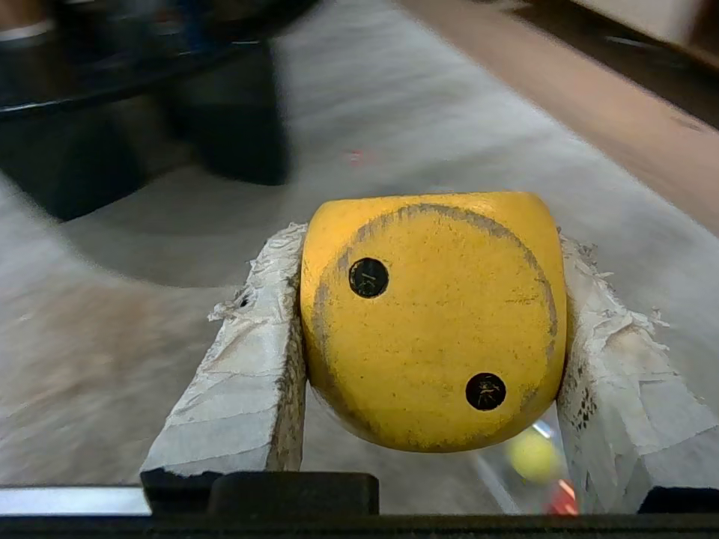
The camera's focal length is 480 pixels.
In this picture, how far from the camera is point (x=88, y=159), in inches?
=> roughly 41.8 in
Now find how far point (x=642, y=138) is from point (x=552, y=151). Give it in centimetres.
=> roughly 24.3 cm
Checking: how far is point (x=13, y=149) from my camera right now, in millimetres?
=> roughly 962 mm
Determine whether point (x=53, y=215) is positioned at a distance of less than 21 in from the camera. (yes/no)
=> no
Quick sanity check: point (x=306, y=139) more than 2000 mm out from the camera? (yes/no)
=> no
